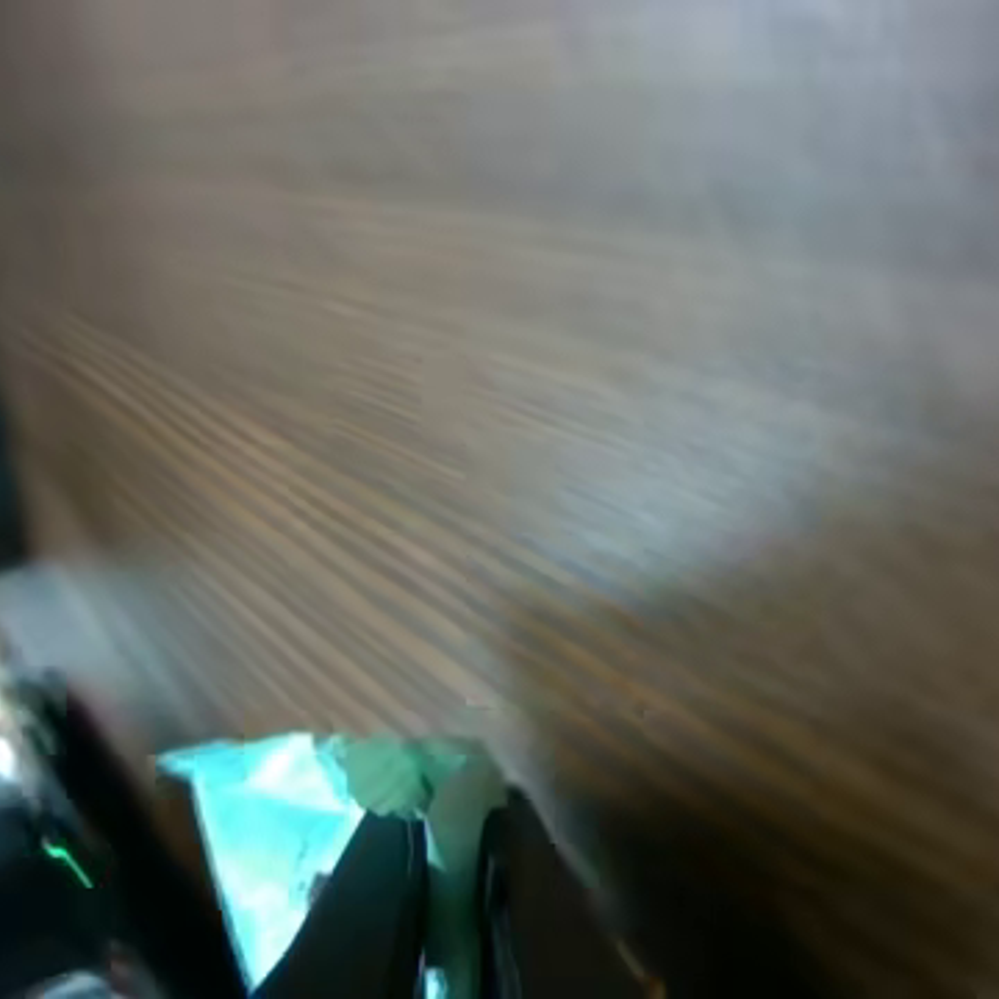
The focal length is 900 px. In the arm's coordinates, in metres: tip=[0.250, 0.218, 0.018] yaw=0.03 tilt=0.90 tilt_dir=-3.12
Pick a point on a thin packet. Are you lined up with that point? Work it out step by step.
Thin packet: at (287, 817)
Spot straight below the gripper: (654, 712)
Offset right in the picture ≈ -0.021 m
Offset up in the picture ≈ -0.009 m
Picture right, in the arm's axes = (cos(yaw), sin(yaw)) = (cos(0.03), sin(0.03)) = (1.000, 0.030)
Picture up, in the arm's axes = (-sin(yaw), cos(yaw)) = (-0.030, 1.000)
Move = offset right * picture right + offset up * picture up = -0.021 * (1.000, 0.030) + (-0.009) * (-0.030, 1.000) = (-0.021, -0.010) m
New position = tip + move = (0.250, 0.218) + (-0.021, -0.010) = (0.229, 0.208) m
Distance to move = sqrt((-0.021)^2 + (-0.010)^2) = 0.023 m
Lined up (within 0.02 m)? 0.023 >= 0.02, so no
